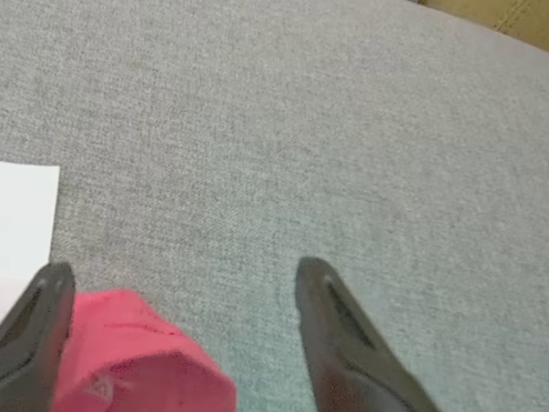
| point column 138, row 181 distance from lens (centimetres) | 15 |
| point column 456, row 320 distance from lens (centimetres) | 17 |
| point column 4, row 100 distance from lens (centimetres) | 15 |
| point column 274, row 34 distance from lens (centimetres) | 22 |
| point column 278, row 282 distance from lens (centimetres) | 15 |
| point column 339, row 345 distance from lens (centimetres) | 9 |
